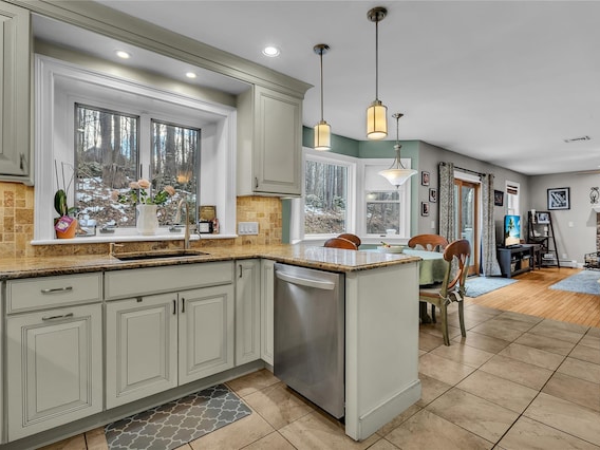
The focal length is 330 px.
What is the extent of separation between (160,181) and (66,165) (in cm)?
69

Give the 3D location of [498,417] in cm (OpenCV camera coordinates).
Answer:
(118, 115, 192)

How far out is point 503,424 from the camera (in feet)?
6.12

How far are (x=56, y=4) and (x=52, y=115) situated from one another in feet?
2.18

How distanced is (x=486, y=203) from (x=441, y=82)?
4574 millimetres

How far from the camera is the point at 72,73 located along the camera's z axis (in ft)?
7.57

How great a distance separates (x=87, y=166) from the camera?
2612mm

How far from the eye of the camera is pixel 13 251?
2096mm

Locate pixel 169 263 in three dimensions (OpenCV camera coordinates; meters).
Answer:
(-0.80, 0.24, 2.03)

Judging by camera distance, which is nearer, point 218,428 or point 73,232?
point 218,428

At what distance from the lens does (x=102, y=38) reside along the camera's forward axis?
7.17 ft

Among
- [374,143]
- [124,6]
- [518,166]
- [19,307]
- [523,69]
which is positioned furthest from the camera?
[518,166]

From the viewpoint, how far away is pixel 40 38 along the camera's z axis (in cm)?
219

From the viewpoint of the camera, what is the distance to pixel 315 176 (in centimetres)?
474

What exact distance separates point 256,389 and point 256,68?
258 cm

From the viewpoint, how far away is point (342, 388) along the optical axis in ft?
5.82

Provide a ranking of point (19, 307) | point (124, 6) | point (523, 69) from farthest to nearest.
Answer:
point (523, 69)
point (124, 6)
point (19, 307)

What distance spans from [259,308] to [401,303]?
1.04m

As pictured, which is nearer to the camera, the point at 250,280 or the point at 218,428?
the point at 218,428

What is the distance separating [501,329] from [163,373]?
3377 millimetres

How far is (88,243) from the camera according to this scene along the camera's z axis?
2323 millimetres

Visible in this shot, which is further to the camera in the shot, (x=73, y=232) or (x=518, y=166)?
(x=518, y=166)

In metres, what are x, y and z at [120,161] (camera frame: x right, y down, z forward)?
(-1.49, -0.53, 2.77)
